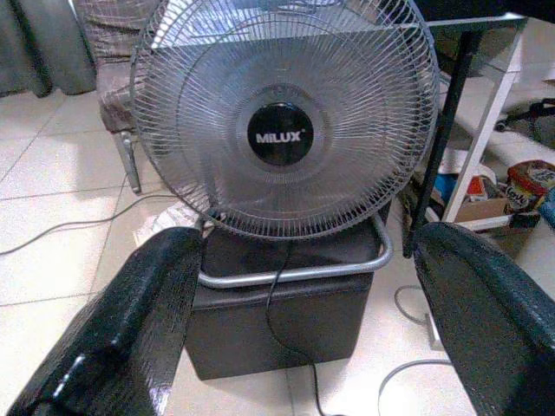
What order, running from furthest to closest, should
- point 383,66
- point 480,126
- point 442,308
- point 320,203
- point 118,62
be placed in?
point 118,62 > point 480,126 > point 320,203 > point 383,66 > point 442,308

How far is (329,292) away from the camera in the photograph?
24.85 inches

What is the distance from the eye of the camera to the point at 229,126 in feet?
1.622

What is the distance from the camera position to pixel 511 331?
2.49 inches

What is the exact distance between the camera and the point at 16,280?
3.305 ft

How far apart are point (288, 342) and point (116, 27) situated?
1.165 meters

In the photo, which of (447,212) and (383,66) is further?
(447,212)

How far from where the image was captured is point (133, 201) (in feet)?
4.048

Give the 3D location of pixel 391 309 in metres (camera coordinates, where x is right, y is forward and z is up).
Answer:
(0.290, 0.909, -0.264)

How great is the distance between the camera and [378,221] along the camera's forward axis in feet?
2.282

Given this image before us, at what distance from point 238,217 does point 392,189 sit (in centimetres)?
26.3

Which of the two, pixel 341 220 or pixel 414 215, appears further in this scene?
pixel 414 215

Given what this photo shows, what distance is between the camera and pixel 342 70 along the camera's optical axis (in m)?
0.462

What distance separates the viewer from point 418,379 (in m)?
0.789

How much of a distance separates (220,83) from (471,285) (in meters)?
0.456

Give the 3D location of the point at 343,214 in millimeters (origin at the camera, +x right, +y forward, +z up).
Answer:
(113, 616, -13)

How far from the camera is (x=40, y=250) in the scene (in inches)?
42.73

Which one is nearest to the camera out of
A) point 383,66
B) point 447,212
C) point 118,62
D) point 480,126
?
point 383,66

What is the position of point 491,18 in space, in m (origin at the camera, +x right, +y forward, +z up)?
(0.374, 0.620, 0.332)

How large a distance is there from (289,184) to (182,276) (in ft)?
1.539

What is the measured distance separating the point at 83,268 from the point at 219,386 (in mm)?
543

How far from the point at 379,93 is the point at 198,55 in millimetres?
246

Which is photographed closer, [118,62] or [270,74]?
[270,74]
